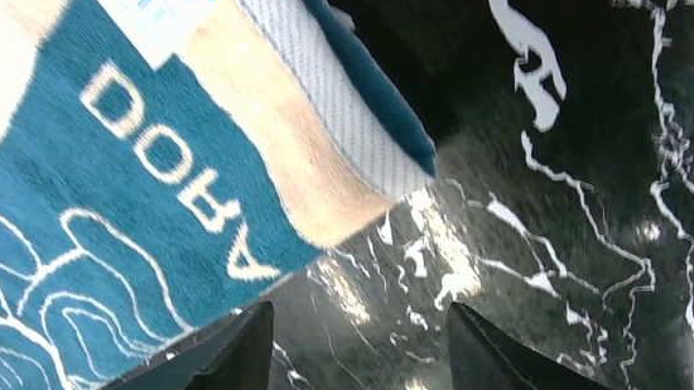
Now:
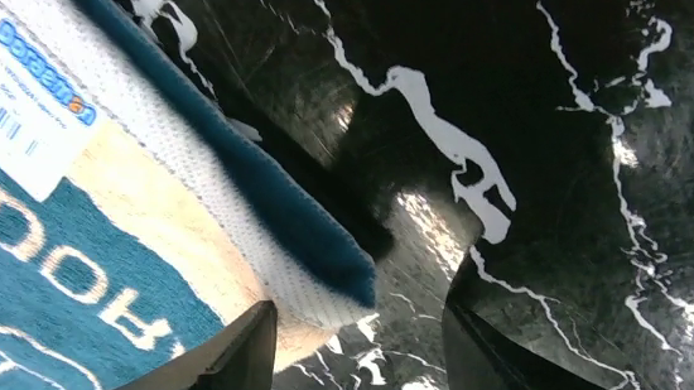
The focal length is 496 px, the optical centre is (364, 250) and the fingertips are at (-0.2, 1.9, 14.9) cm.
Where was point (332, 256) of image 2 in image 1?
[403, 136]
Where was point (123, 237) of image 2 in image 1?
[218, 114]
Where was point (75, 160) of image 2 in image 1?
[189, 37]
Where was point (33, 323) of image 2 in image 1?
[111, 206]
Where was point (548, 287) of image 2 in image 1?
[585, 173]
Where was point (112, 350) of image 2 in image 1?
[181, 234]
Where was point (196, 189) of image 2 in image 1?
[293, 65]
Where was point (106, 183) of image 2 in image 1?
[212, 60]
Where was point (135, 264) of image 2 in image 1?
[222, 142]
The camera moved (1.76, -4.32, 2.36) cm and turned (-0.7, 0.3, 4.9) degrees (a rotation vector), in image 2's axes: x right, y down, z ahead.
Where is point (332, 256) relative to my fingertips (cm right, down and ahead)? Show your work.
Same point in image 1: (403, 136)
Lens distortion: small
Without the rotation = (403, 136) rotated by (0.7, -0.3, -4.9) degrees = (390, 127)
Parallax in y = 127 − 256 = -129 px
Pixels from centre = 127 − 250 = -123 px
Depth = (focal length × move down − pixels from centre × move ahead) ÷ parallax = (496 × (-4.32) − (-123) × 2.36) ÷ (-129) = (-2142.72 − (-290.28)) ÷ (-129) = -1852.44 ÷ (-129) = 14.4 cm
Right of the camera = (x − centre x) × depth ÷ focal length = (332 − 364) × 14.4 ÷ 496 = -0.9 cm
Down from the camera = (y − centre y) × depth ÷ focal length = (256 − 250) × 14.4 ÷ 496 = 0.2 cm
Offset = (right, down, depth) − fingertips = (-0.9, 0.2, 14.4) − (-0.2, 1.9, 14.9) = (-0.7, -1.7, -0.5) cm
If I closed now, would that point be between the fingertips? maybe
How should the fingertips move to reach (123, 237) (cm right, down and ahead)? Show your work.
Same point in image 1: (218, 114)
Lens distortion: small
Without the rotation = (218, 114) rotated by (0.7, -0.3, -4.9) degrees = (203, 120)
Parallax in y = 120 − 237 = -117 px
Pixels from centre = 120 − 250 = -130 px
Depth = (focal length × move down − pixels from centre × move ahead) ÷ parallax = (496 × (-4.32) − (-130) × 2.36) ÷ (-117) = (-2142.72 − (-306.8)) ÷ (-117) = -1835.92 ÷ (-117) = 15.7 cm
Right of the camera = (x − centre x) × depth ÷ focal length = (123 − 364) × 15.7 ÷ 496 = -7.6 cm
Down from the camera = (y − centre y) × depth ÷ focal length = (237 − 250) × 15.7 ÷ 496 = -0.4 cm
Offset = (right, down, depth) − fingertips = (-7.6, -0.4, 15.7) − (-0.2, 1.9, 14.9) = (-7.4, -2.3, 0.8) cm
If I closed now, would that point be between the fingertips? no
